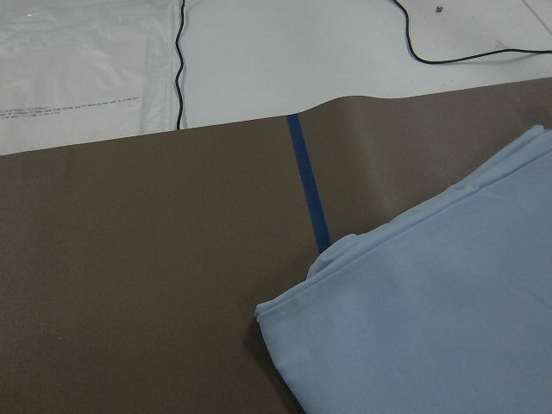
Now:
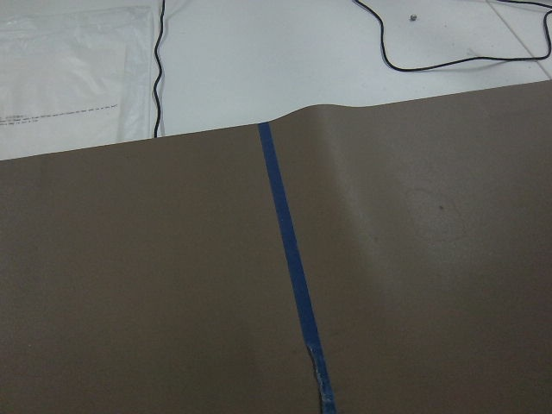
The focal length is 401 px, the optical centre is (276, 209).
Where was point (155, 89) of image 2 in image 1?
[177, 81]
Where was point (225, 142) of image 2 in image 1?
[253, 134]
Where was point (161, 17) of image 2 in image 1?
[182, 9]
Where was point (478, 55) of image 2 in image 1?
[507, 47]
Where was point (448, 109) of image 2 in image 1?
[483, 102]
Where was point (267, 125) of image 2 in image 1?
[296, 117]
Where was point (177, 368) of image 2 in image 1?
[209, 364]
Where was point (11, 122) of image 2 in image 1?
[33, 113]
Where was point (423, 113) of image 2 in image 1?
[457, 105]
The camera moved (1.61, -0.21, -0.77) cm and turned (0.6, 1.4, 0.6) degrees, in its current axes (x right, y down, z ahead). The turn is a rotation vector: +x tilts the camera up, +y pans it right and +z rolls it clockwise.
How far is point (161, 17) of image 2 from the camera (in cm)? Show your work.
Same point in image 1: (182, 9)
Lens distortion: small
With the camera's turn undone = (182, 9) rotated by (-0.6, -1.4, -0.6) degrees = (170, 14)
Parallax in x = 170 - 161 = 9 px, too small to triangulate
Depth by eye ≈ 62.9 cm
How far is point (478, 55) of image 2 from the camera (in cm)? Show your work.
Same point in image 1: (507, 47)
Lens distortion: small
With the camera's turn undone = (507, 47) rotated by (-0.6, -1.4, -0.6) degrees = (492, 52)
Parallax in x = 492 - 478 = 14 px
Pixels from centre = 492 - 276 = 216 px
Depth = (focal length × move right - pixels from centre × move ahead) / parallax = (401 × 1.61 - 216 × (-0.77)) / 14 = (645.61 - (-166.32)) / 14 = 811.93 / 14 = 58.0 cm
